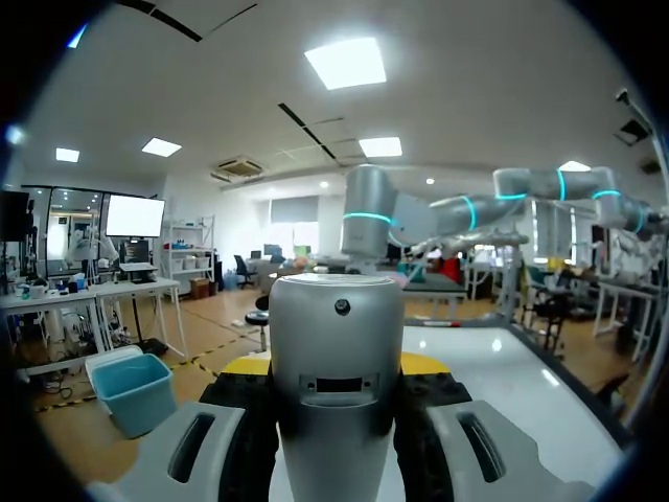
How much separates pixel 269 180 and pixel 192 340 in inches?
142.41

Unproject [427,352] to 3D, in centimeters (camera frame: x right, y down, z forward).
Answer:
(22.6, 24.3, 50.5)

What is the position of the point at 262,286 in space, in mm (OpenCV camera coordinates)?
(-1760, 625, 4854)

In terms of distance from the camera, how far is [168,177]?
3.38 meters

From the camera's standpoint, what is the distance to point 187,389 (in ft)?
3.69

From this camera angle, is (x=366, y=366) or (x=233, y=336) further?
(x=233, y=336)

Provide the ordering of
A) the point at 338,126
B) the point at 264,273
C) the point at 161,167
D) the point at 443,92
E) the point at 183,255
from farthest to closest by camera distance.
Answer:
the point at 264,273 → the point at 183,255 → the point at 161,167 → the point at 338,126 → the point at 443,92

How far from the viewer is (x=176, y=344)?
1.76 metres

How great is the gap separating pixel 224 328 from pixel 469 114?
4.01 meters

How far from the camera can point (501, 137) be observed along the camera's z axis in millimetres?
2119

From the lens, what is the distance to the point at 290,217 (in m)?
5.41

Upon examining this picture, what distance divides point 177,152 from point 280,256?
3.10 m

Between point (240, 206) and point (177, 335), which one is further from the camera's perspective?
point (240, 206)

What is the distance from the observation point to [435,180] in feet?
13.42

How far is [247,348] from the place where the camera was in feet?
6.58

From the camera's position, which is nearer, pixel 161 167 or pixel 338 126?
pixel 338 126

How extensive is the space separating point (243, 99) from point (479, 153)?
135.40 inches

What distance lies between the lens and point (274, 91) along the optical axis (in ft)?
5.62

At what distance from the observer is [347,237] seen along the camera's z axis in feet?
1.42

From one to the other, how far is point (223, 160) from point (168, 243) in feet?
6.29

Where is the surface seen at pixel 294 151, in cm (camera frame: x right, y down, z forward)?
(-74.5, -177.0, 328.4)

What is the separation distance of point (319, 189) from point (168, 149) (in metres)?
3.50

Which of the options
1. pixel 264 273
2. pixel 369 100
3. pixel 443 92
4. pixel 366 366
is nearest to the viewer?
pixel 366 366
